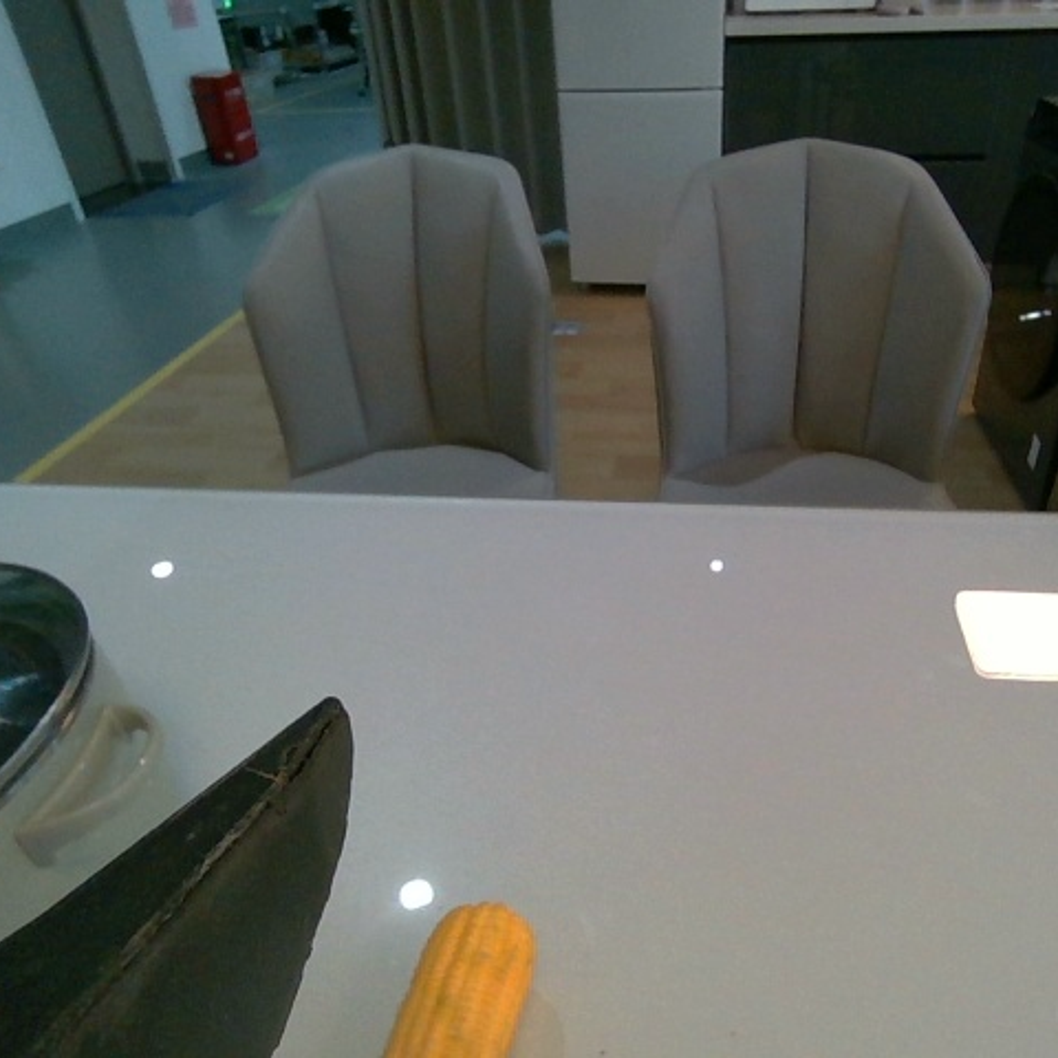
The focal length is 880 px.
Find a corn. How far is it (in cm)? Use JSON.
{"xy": [466, 990], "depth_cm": 37.1}
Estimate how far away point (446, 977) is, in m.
0.38
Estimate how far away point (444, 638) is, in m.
0.66
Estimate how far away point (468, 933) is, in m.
0.40
